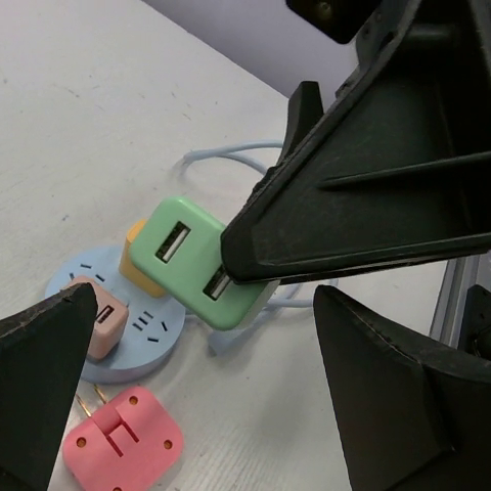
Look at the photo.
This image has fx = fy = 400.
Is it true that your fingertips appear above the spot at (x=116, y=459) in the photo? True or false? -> true
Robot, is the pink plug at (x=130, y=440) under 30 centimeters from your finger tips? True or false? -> true
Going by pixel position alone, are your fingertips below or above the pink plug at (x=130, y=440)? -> above
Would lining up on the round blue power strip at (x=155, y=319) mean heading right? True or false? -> false
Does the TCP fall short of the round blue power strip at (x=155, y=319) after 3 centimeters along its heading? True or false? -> true
